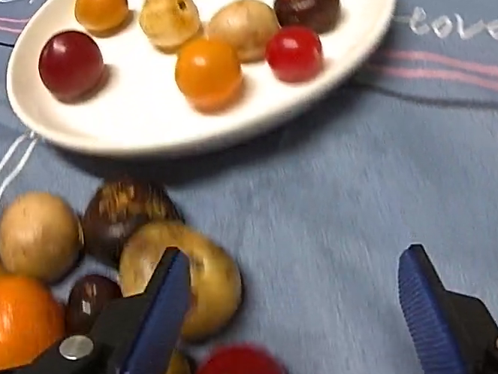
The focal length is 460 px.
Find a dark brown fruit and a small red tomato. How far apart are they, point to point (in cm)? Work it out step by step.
Dark brown fruit: at (122, 206), depth ≈ 18.7 cm
Small red tomato: at (293, 53), depth ≈ 23.6 cm
Difference across the image ≈ 10.3 cm
Depth difference = 23.6 − 18.7 = 4.9 cm
Total distance = √(difference across the image² + depth difference²) = √(10.3² + 4.9²) = 11.4 cm
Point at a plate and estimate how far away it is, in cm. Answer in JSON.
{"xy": [138, 114], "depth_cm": 25.2}
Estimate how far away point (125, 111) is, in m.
0.255
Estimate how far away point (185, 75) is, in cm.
23.0
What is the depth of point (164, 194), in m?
0.199
